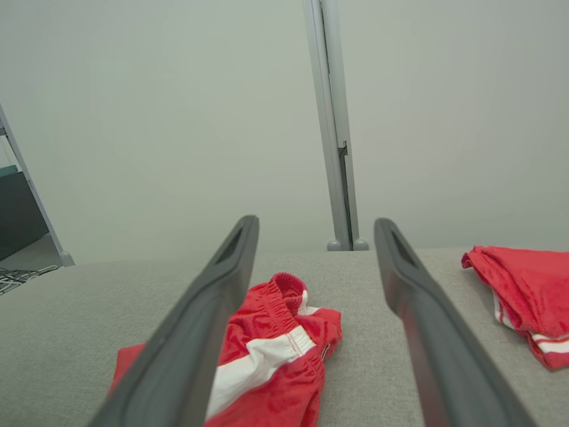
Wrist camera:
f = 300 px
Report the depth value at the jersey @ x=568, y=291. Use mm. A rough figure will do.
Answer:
approximately 242 mm
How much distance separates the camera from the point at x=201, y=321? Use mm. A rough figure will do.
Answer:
approximately 70 mm
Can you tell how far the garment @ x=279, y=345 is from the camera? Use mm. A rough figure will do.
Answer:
approximately 222 mm
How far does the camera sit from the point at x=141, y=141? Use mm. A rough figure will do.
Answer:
approximately 838 mm
